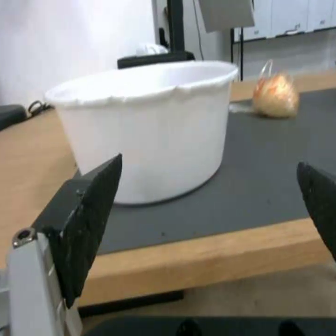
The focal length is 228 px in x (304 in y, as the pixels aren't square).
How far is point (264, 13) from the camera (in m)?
2.69
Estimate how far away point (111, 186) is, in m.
0.12
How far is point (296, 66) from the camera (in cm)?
304.8
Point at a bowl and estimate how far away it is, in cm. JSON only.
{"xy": [149, 131], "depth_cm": 20.8}
